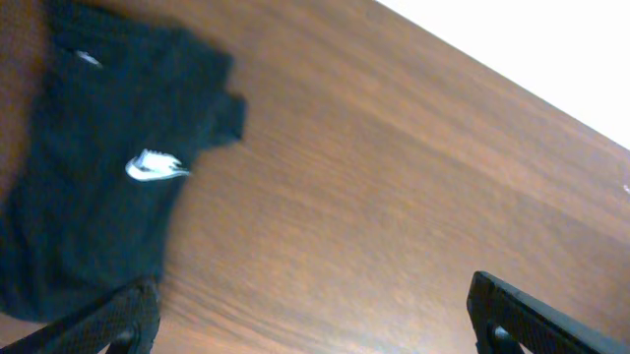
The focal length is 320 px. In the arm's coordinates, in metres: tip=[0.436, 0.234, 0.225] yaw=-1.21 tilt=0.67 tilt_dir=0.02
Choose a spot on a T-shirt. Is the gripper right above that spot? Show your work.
T-shirt: pixel (89, 216)
Where the gripper would land: (253, 247)
Offset right in the picture ≈ -0.144 m
Offset up in the picture ≈ 0.026 m
Picture right, in the arm's axes = (cos(yaw), sin(yaw)) = (cos(-1.21), sin(-1.21)) = (0.353, -0.936)
Picture up, in the arm's axes = (-sin(yaw), cos(yaw)) = (0.936, 0.353)
Move = offset right × picture right + offset up × picture up = -0.144 × (0.353, -0.936) + 0.026 × (0.936, 0.353) = (-0.026, 0.144) m
New position = tip + move = (0.436, 0.234) + (-0.026, 0.144) = (0.410, 0.378) m
Distance to move = √((-0.026)² + 0.144²) = 0.146 m
Lined up (within 0.02 m)? 0.146 ≥ 0.02, so no
